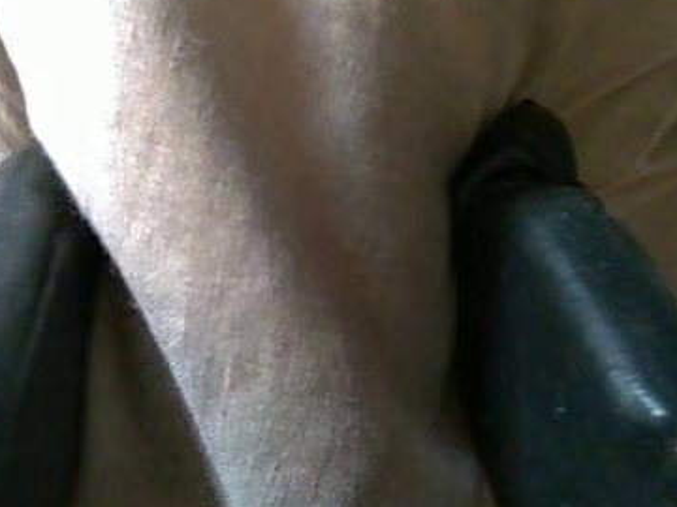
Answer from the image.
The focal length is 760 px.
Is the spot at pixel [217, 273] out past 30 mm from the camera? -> yes
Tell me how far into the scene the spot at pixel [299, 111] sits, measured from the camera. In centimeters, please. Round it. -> It's roughly 6 cm from the lens.
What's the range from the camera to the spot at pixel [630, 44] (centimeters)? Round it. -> I'd estimate 9 cm.
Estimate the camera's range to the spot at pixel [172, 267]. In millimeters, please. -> 63 mm.
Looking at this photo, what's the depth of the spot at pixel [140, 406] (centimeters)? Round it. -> 7 cm, roughly.
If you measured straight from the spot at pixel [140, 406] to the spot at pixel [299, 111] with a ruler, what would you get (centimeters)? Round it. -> I'd say 3 cm.
